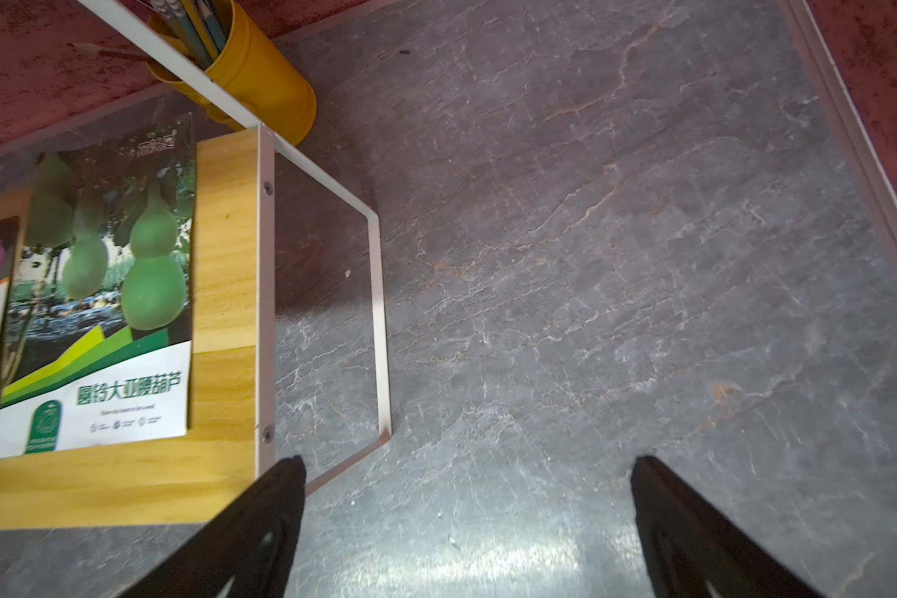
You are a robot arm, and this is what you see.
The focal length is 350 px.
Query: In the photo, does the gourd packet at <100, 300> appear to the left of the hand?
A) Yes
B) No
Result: A
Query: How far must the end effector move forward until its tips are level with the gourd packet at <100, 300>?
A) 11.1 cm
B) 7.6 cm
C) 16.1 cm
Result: A
